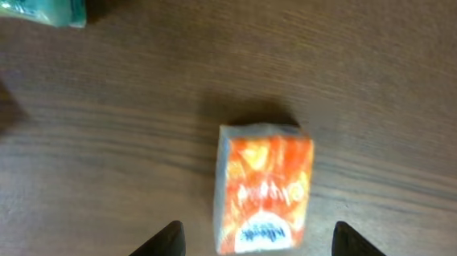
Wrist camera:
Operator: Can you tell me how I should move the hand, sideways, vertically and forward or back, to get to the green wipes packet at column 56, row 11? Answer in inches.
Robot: Travel 3.2 inches to the left, 3.0 inches up and 1.8 inches forward.
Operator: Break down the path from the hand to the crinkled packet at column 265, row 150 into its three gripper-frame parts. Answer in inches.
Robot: To get to the crinkled packet at column 265, row 150: 0.2 inches to the right, 0.4 inches up and 2.0 inches forward.
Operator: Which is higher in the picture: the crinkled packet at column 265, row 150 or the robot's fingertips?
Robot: The crinkled packet at column 265, row 150 is higher in the picture.
